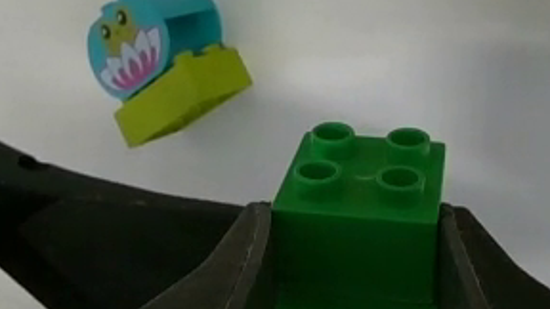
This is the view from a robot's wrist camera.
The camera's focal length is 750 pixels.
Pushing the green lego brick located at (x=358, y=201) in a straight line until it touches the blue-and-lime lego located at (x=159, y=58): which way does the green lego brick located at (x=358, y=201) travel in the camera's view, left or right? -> Left
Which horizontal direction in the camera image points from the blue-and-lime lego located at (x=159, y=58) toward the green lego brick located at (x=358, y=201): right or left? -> Right
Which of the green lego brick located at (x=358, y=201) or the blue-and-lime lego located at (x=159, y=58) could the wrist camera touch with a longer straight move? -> The blue-and-lime lego
